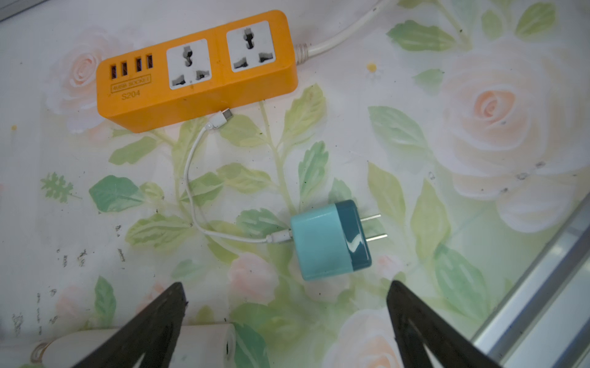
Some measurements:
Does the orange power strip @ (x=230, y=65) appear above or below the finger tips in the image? above
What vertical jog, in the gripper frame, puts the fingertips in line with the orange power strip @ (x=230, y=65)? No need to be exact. 0.09 m up
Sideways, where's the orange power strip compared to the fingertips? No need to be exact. 0.04 m left
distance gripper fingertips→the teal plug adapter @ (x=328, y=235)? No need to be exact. 0.05 m
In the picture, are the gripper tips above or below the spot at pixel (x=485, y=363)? above
